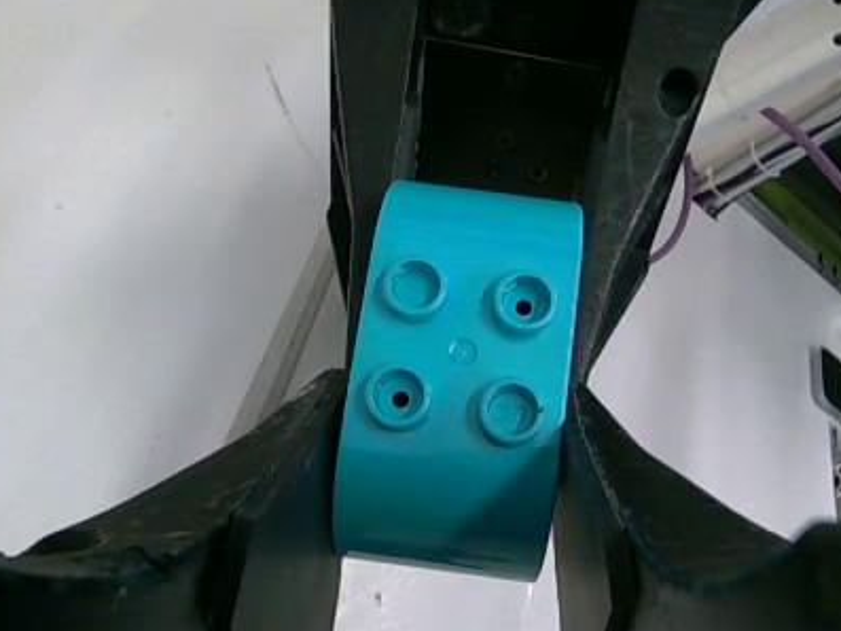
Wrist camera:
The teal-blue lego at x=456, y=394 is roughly 3.2 cm across.
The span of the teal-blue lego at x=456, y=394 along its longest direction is 5.9 cm.
